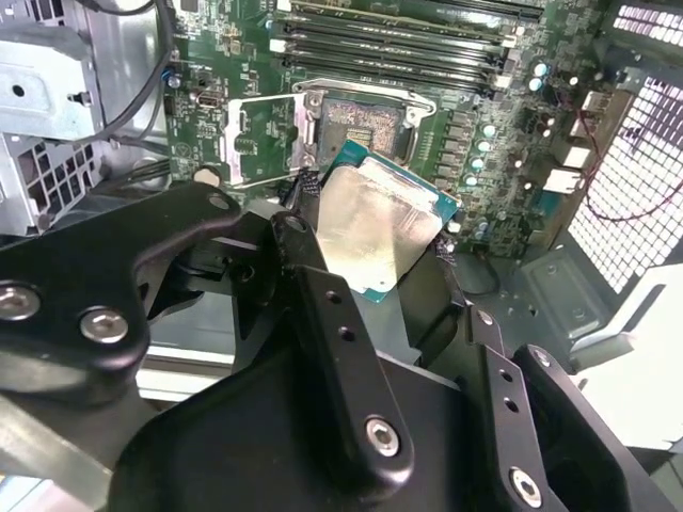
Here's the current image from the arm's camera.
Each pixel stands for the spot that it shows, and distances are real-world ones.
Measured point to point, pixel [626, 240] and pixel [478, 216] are 11.7 centimeters apart.
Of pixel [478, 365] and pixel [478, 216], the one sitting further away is pixel [478, 216].
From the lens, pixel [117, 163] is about 34.9 centimeters away.
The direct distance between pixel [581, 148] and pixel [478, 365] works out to 25.6 centimeters.
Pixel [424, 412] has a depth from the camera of 8.0 centimeters.
